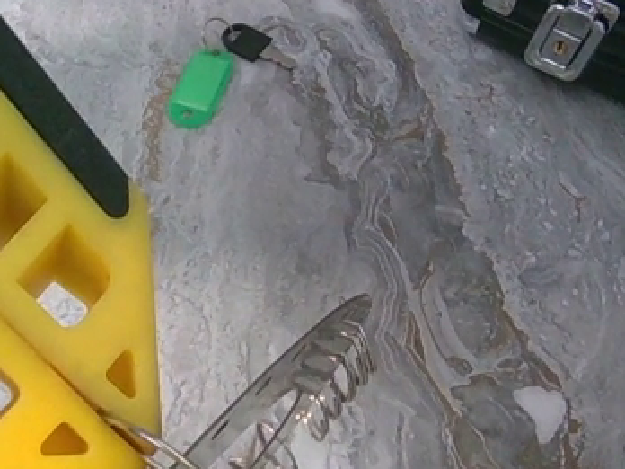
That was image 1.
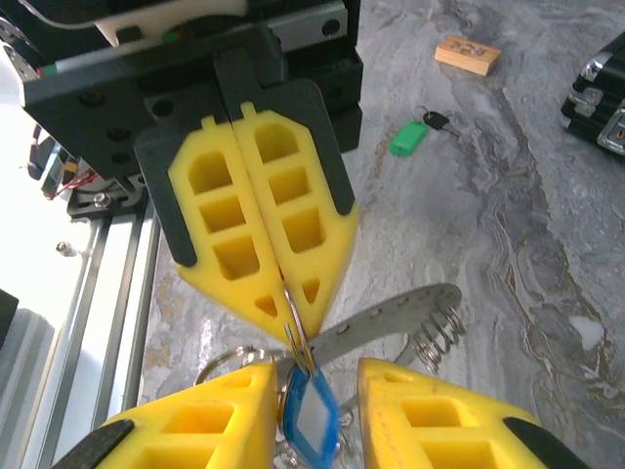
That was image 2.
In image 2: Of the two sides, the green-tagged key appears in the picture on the right.
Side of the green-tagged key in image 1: left.
